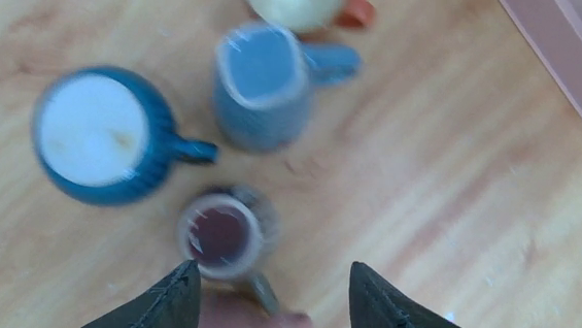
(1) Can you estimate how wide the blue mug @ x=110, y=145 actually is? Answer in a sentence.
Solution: Measured across, the blue mug @ x=110, y=145 comes to 3.2 in.
